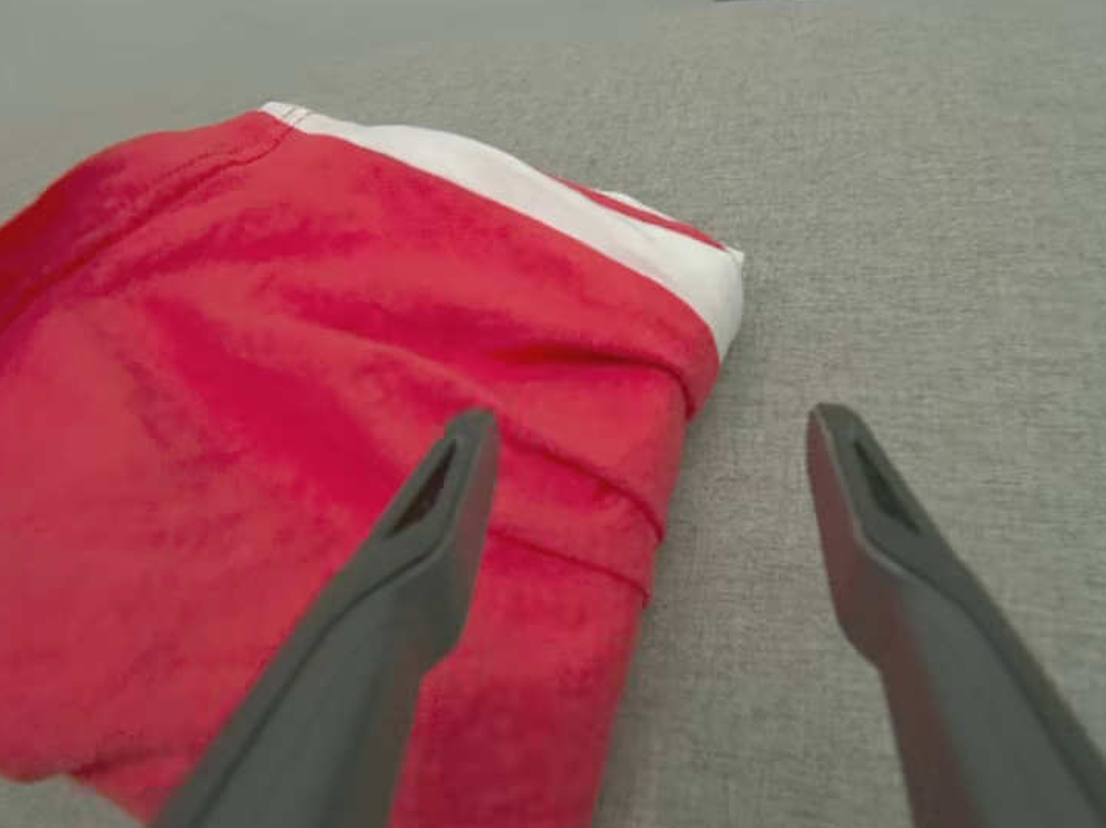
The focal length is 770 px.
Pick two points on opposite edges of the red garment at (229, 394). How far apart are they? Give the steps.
Real size ≈ 15.0 cm
Edges: (111, 799), (312, 115)
Apparent size = √((312 − 111)² + (799 − 115)²) = 713 px
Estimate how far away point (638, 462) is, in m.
0.14
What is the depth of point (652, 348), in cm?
15.3
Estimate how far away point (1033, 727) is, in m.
0.06
